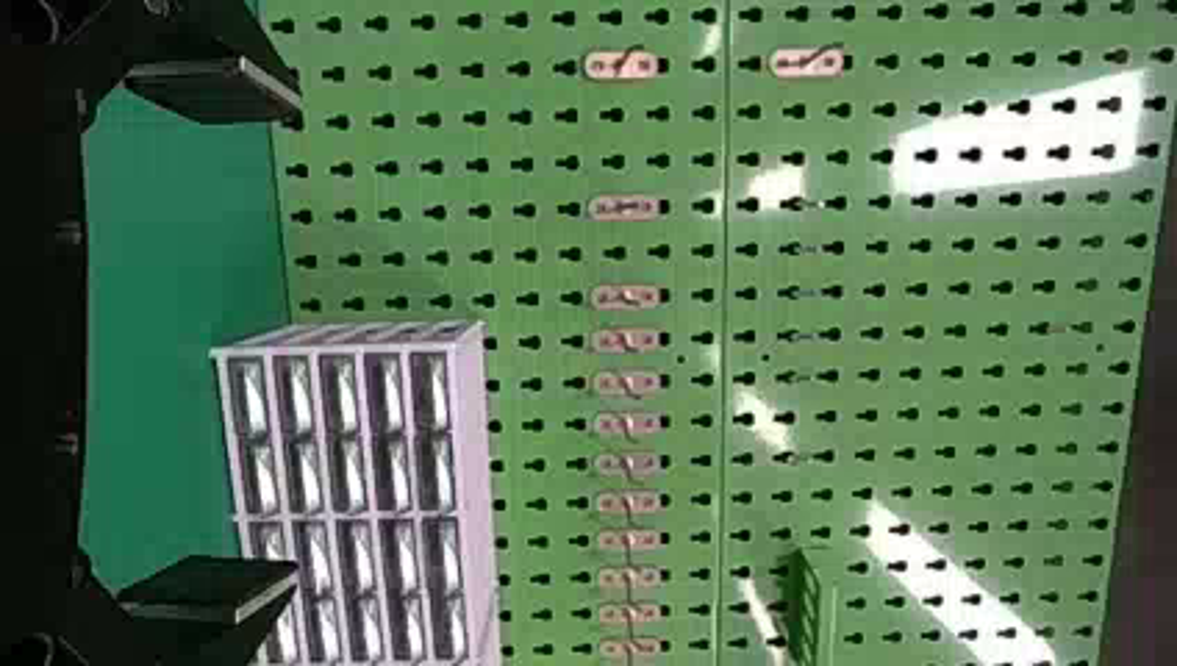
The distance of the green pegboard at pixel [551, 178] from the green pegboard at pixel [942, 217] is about 443 mm.
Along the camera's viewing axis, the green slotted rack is 683 mm out.
